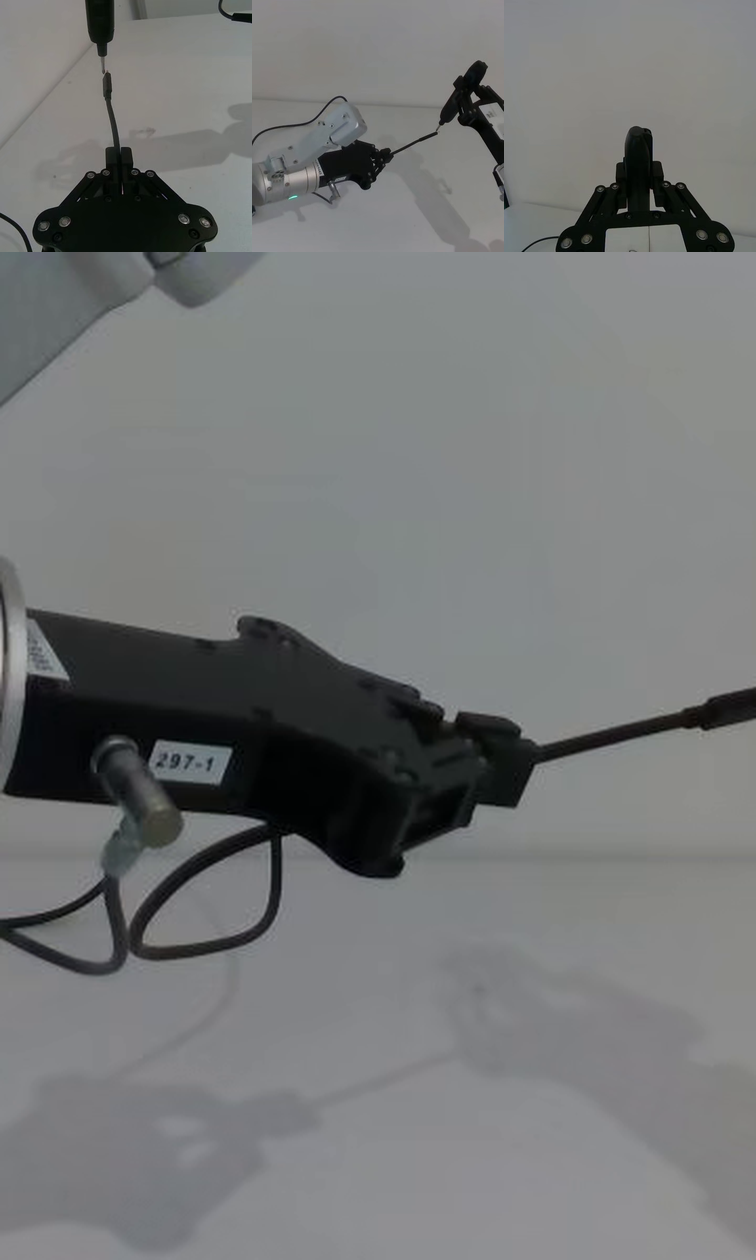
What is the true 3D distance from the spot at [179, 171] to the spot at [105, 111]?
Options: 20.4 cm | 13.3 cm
20.4 cm
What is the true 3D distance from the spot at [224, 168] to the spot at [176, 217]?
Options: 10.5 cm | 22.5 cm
22.5 cm
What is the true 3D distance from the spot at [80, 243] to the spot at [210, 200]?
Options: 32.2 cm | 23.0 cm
23.0 cm
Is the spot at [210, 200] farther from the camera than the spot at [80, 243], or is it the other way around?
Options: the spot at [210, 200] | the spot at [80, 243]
the spot at [210, 200]
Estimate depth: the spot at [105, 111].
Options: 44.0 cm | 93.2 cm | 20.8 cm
44.0 cm
